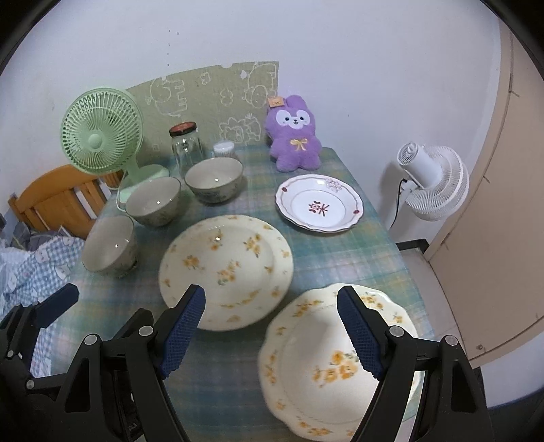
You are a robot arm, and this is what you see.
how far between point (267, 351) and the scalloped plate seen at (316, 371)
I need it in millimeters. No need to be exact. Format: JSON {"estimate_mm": 69}
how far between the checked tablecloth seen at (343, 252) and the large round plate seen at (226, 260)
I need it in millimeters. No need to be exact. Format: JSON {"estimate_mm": 201}
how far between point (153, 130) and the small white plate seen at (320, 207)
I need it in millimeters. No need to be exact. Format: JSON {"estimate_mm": 543}
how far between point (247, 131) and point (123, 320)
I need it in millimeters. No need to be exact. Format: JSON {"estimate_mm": 578}
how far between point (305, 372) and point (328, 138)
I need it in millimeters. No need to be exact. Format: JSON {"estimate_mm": 645}
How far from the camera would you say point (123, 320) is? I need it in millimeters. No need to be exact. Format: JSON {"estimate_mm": 262}
